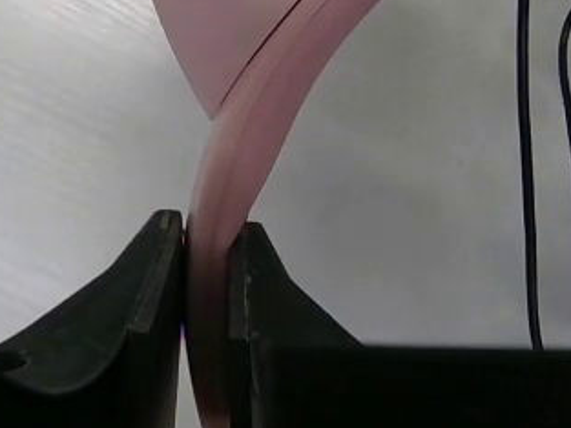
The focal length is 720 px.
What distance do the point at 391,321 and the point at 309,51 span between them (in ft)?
0.639

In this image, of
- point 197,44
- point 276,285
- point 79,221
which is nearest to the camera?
point 276,285

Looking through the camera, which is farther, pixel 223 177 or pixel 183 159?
pixel 183 159

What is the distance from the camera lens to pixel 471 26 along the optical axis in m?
0.270

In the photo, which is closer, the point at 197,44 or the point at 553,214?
the point at 197,44

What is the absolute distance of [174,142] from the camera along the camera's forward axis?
0.270 m

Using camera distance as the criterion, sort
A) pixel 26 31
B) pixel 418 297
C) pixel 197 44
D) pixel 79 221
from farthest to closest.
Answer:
1. pixel 418 297
2. pixel 79 221
3. pixel 26 31
4. pixel 197 44

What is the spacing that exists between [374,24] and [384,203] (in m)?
0.069

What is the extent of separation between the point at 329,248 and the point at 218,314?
0.159m

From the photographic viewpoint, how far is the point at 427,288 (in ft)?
0.969

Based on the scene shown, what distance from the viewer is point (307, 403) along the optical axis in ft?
0.119

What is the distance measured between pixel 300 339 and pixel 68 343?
2.7 cm

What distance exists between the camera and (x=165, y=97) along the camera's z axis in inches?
10.42

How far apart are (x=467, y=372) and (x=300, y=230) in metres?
0.249

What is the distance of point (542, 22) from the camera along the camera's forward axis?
27.2cm

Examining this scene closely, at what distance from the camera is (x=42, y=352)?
7.8 centimetres

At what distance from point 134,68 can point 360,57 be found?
0.278ft

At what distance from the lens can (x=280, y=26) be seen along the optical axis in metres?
0.120

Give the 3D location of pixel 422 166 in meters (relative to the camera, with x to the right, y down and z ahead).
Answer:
(0.053, -0.019, 0.282)

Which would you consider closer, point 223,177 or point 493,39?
point 223,177

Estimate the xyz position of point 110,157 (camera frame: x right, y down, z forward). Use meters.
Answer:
(-0.067, -0.021, 0.268)

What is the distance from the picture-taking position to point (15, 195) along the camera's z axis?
268mm

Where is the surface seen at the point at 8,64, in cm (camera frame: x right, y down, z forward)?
(-10.3, -5.5, 25.5)
